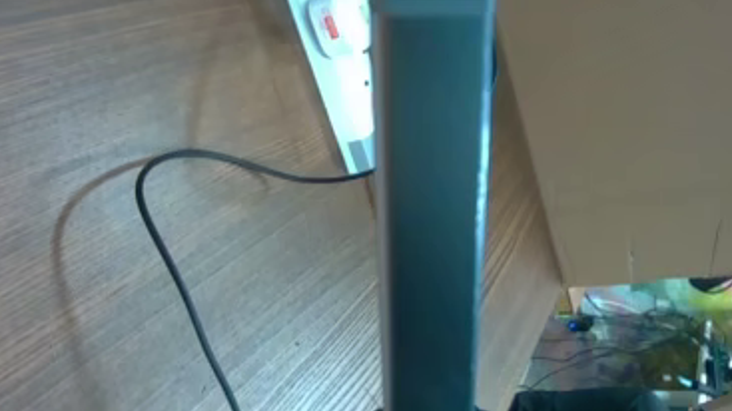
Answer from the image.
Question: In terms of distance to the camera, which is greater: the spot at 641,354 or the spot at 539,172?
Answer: The spot at 641,354

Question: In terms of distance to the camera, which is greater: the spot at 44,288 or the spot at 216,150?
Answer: The spot at 216,150

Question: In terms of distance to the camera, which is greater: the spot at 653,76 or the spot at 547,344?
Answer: The spot at 547,344

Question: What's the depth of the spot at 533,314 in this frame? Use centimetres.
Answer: 87.9 cm

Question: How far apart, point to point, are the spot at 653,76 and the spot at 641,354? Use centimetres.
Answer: 183.8 cm

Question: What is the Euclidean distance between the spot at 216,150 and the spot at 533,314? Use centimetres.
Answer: 57.9 cm

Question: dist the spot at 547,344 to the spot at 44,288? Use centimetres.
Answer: 245.4 cm

